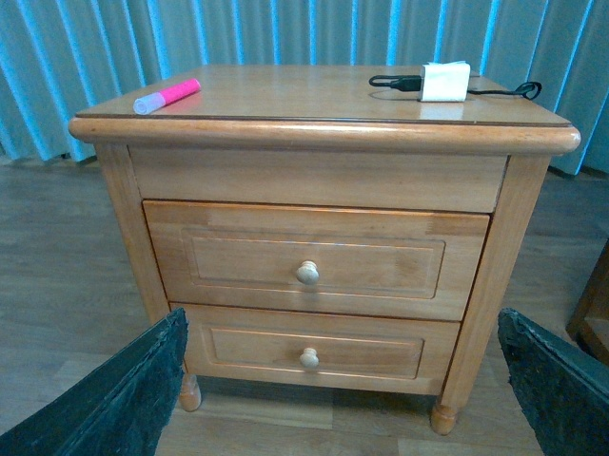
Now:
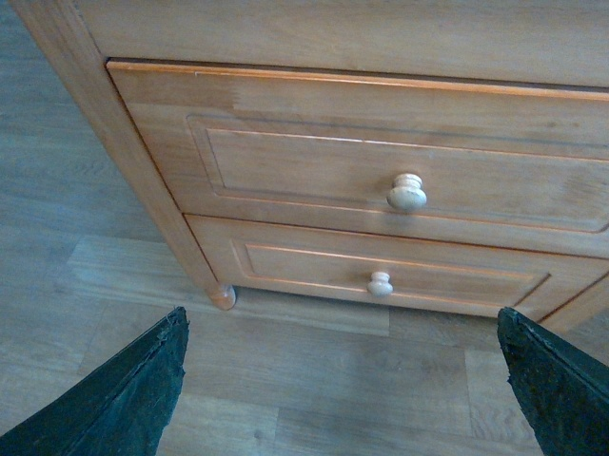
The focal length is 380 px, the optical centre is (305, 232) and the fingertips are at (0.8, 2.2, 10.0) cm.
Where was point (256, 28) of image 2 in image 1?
[221, 184]
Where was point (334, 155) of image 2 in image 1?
[264, 251]
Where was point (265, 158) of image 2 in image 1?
[225, 255]
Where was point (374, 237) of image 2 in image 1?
[298, 314]
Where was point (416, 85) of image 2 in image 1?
[298, 209]
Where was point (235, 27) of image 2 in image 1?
[211, 183]
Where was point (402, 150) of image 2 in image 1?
[301, 246]
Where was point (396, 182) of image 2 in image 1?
[300, 266]
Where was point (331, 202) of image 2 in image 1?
[266, 286]
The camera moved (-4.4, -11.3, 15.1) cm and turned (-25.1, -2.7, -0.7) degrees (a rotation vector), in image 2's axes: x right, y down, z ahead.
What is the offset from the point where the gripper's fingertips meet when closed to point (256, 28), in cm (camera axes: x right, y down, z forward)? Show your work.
Match in image 1: (221, 184)
Lens distortion: small
Without the rotation = (221, 184) rotated by (25.1, 2.7, 0.7) degrees = (229, -8)
Disparity in y = -8 − 28 = -36 px
Pixels from centre = -8 − 232 = -240 px
Depth = (focal length × move down − pixels from centre × move ahead) ÷ disparity = (380 × (-11.3) − (-240) × 15.1) ÷ (-36) = (-4294 − (-3624)) ÷ (-36) = -670 ÷ (-36) = 18.6 cm
Right of the camera = (x − centre x) × depth ÷ focal length = (256 − 305) × 18.6 ÷ 380 = -2.4 cm
Down from the camera = (y − centre y) × depth ÷ focal length = (28 − 232) × 18.6 ÷ 380 = -10.0 cm
Offset = (right, down, depth) − fingertips = (-2.4, -10.0, 18.6) − (0.8, 2.2, 10.0) = (-3.2, -12.2, 8.6) cm
Would the fingertips close on that exact spot? no
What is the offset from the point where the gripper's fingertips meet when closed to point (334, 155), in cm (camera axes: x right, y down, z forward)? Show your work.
Match in image 1: (264, 251)
Lens distortion: small
Without the rotation = (264, 251) rotated by (25.1, 2.7, 0.7) degrees = (281, 76)
Disparity in y = 76 − 155 = -79 px
Pixels from centre = 76 − 232 = -156 px
Depth = (focal length × move down − pixels from centre × move ahead) ÷ disparity = (380 × (-11.3) − (-156) × 15.1) ÷ (-79) = (-4294 − (-2355.6)) ÷ (-79) = -1938.4 ÷ (-79) = 24.5 cm
Right of the camera = (x − centre x) × depth ÷ focal length = (334 − 305) × 24.5 ÷ 380 = 1.9 cm
Down from the camera = (y − centre y) × depth ÷ focal length = (155 − 232) × 24.5 ÷ 380 = -5.0 cm
Offset = (right, down, depth) − fingertips = (1.9, -5.0, 24.5) − (0.8, 2.2, 10.0) = (1.1, -7.2, 14.5) cm
Would the fingertips close on that exact spot? no
